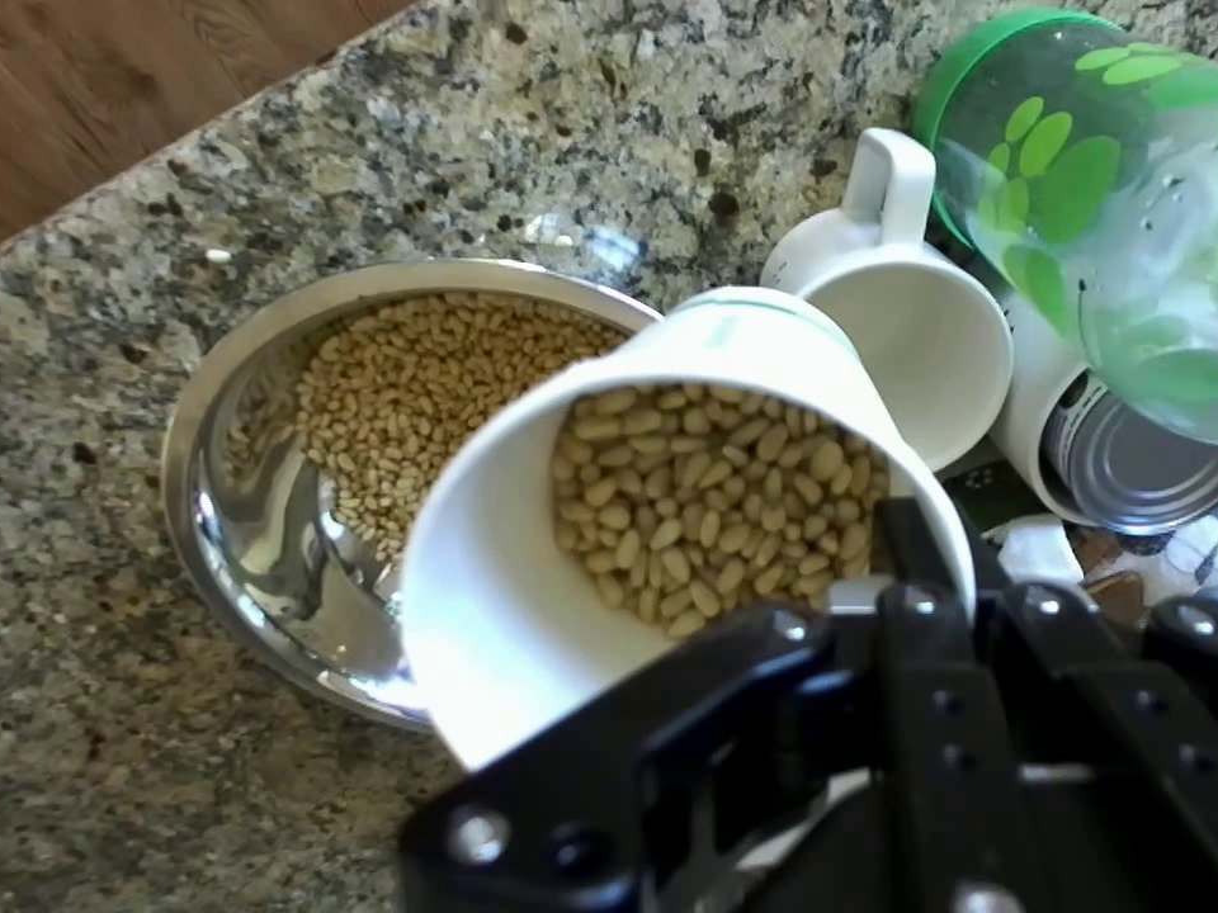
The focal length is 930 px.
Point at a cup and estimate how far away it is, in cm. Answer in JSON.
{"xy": [851, 261], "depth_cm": 31.6}
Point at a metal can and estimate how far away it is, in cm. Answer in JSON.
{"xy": [1145, 477], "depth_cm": 34.2}
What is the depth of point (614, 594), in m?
0.19
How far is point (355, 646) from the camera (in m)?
0.42
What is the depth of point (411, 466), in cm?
42.0
